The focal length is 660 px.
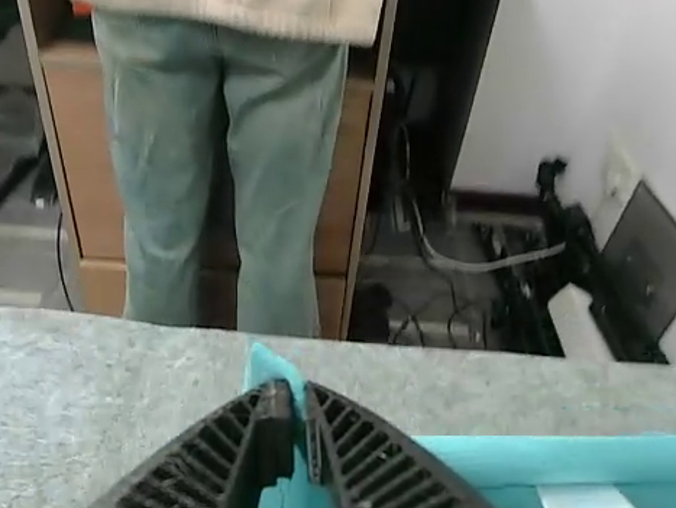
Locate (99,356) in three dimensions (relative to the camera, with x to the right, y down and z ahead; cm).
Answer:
(-14.5, 6.2, 39.5)

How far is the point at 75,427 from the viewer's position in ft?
1.164

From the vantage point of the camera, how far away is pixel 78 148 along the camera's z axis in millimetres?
1059

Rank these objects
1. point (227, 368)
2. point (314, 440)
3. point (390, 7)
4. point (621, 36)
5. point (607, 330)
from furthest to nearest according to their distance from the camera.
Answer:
point (621, 36) > point (607, 330) > point (390, 7) > point (227, 368) > point (314, 440)

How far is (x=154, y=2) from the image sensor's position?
746 mm

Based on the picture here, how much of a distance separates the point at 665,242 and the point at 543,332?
279mm

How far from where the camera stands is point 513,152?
69.29 inches

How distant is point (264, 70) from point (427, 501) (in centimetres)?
78.1

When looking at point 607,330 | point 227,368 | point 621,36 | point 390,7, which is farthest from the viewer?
point 621,36

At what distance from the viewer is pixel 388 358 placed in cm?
41.9

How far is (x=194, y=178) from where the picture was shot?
94.3 cm

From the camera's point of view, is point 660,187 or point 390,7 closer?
point 390,7

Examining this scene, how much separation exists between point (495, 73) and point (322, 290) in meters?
0.779

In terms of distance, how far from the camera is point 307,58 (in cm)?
81.4

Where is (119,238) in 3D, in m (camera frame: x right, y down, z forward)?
(-0.392, -0.028, 1.176)

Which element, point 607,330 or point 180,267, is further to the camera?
point 607,330

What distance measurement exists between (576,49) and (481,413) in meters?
1.426

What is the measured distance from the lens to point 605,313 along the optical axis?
1258 mm

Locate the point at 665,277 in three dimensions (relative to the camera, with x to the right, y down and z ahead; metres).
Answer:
(0.599, 0.043, 1.221)

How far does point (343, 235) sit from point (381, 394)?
77.3 centimetres

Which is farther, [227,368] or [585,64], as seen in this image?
[585,64]

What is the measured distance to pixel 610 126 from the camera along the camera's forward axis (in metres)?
1.537

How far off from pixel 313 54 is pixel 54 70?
1.395 ft
